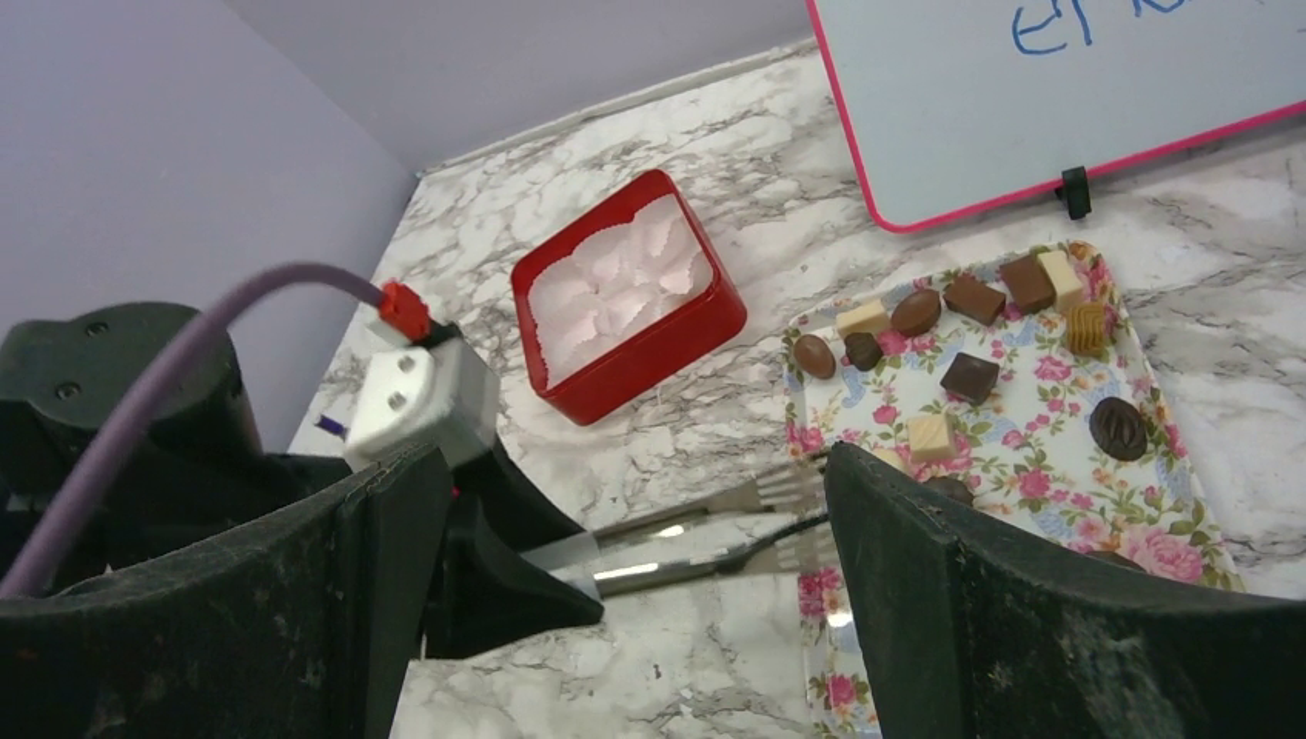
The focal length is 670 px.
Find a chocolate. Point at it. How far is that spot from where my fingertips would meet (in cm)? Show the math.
Where the fingertips would meet: pixel (633, 459), depth ≈ 14.9 cm
Chocolate: pixel (1117, 427), depth ≈ 36.2 cm
Forward = object depth - fingertip depth = 36.2 - 14.9 = 21.3 cm
Right of the fingertips ≈ 25.7 cm
Down from the fingertips ≈ 1.0 cm
Total distance = √(forward² + right² + down²) = √(21.3² + 25.7² + 1.0²) = 33.4 cm
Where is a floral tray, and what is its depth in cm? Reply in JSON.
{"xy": [1091, 501], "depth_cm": 36.3}
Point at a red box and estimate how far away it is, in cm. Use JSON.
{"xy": [704, 322], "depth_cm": 53.3}
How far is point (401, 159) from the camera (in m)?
1.048
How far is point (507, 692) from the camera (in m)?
0.495
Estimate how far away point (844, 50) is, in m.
0.465
